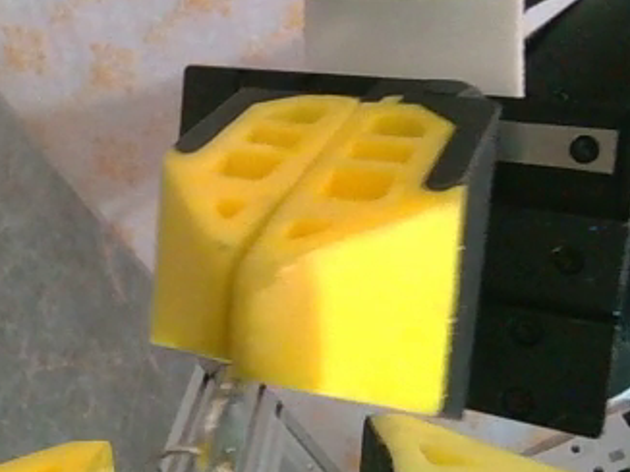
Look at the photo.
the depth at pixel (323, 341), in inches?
Roughly 4.0 inches from the viewpoint.

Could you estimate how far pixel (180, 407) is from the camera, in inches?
Estimated at 27.1 inches.

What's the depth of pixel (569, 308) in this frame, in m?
0.165 metres.

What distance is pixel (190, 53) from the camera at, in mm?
704 millimetres, roughly.

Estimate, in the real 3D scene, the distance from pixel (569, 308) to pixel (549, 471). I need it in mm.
I'd say 88 millimetres.

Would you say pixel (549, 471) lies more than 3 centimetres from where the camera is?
yes

